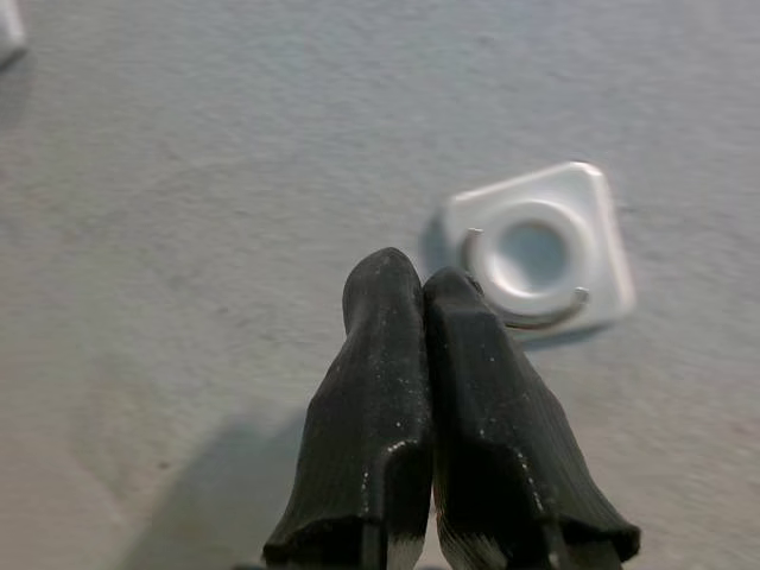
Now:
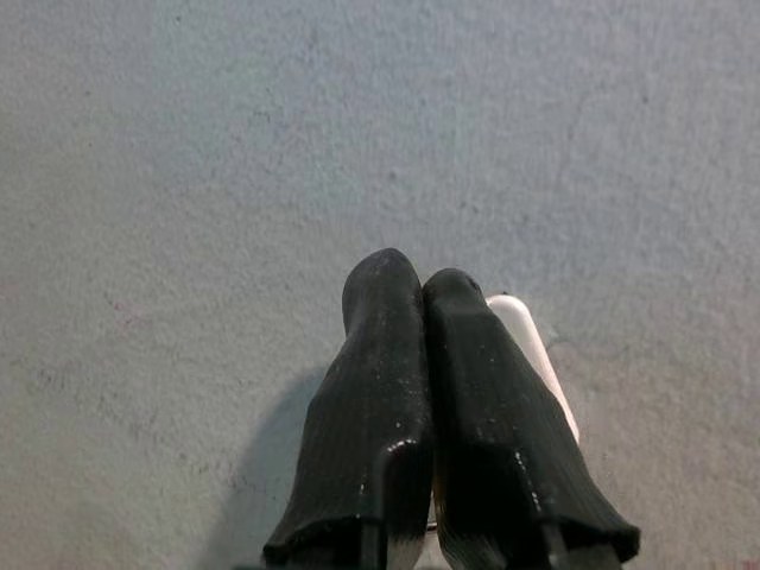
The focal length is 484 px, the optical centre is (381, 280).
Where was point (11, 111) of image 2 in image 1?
out of view
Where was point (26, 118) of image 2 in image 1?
out of view
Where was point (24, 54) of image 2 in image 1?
out of view
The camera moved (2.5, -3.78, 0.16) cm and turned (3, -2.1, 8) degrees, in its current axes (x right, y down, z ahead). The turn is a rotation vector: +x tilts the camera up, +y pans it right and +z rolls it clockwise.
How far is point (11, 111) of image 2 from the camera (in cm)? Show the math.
Match in image 1: out of view, so can't triangulate
Depth ≈ 17.8 cm
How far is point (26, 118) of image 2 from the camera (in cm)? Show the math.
Match in image 1: out of view, so can't triangulate
Depth ≈ 17.6 cm
